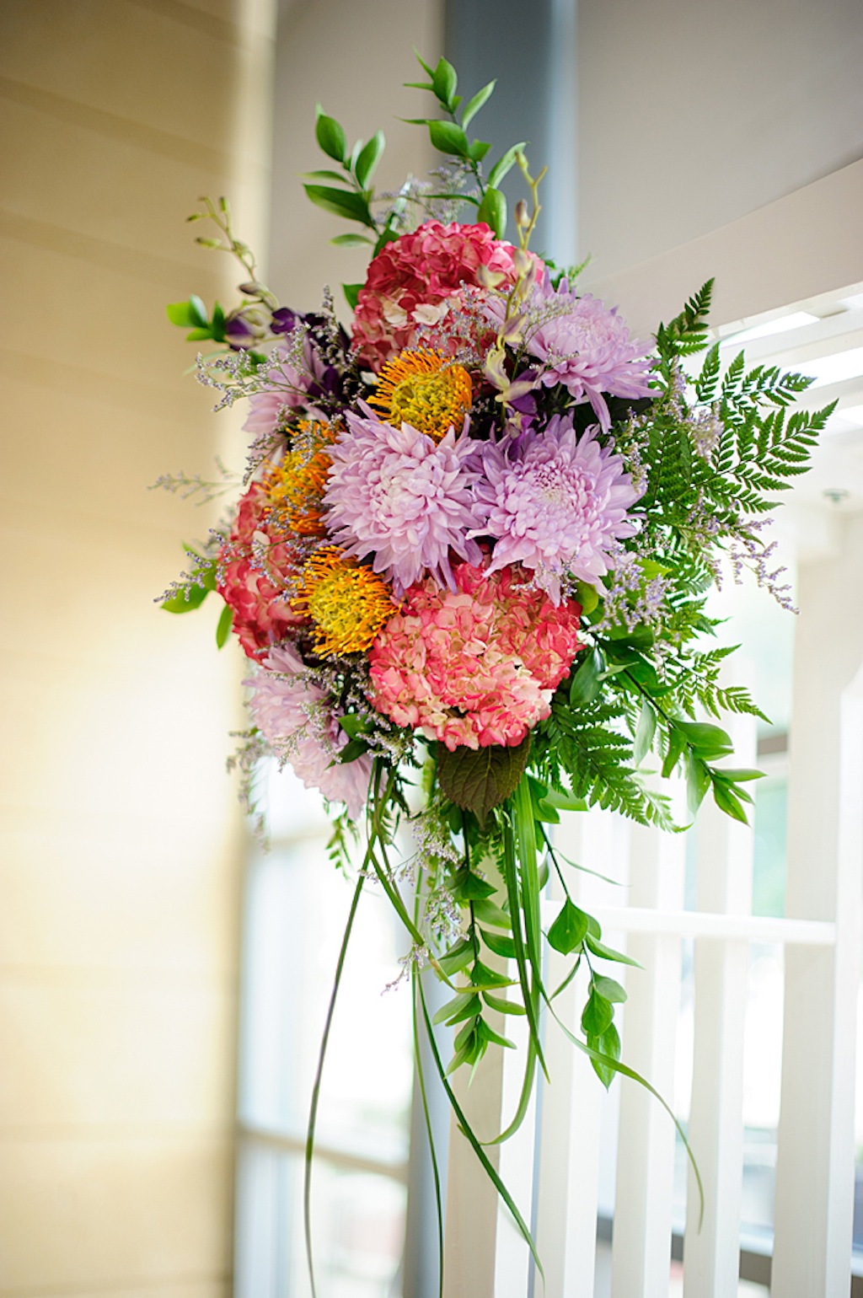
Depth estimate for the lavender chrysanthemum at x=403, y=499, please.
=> 98.9 cm.
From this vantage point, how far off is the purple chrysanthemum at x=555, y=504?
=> 98.7 cm.
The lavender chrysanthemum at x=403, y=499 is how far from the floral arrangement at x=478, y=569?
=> 7.0 cm.
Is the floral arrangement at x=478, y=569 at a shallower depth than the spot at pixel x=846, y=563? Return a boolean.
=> True
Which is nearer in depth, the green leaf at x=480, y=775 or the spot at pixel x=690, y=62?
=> The green leaf at x=480, y=775.
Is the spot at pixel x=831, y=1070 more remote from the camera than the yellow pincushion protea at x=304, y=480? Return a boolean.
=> True
